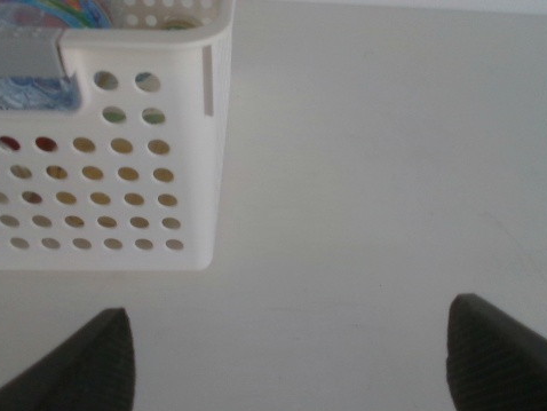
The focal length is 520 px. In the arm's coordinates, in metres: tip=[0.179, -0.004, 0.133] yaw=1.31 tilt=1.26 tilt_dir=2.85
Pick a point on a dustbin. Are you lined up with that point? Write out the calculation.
Dustbin: pixel (62, 182)
Spot straight below the gripper: below the picture
Error right in the picture ≈ -0.093 m
Error up in the picture ≈ 0.109 m
Picture right, in the arm's axes = (cos(yaw), sin(yaw)) = (cos(1.31), sin(1.31)) = (0.258, 0.966)
Picture up, in the arm's axes = (-sin(yaw), cos(yaw)) = (-0.966, 0.258)
Move = error right * picture right + error up * picture up = -0.093 * (0.258, 0.966) + 0.109 * (-0.966, 0.258) = (-0.129, -0.062) m
New position = tip + move = (0.179, -0.004) + (-0.129, -0.062) = (0.050, -0.066) m
Distance to move = sqrt((-0.129)^2 + (-0.062)^2) = 0.143 m
Lined up (within 0.02 m)? 0.143 >= 0.02, so no
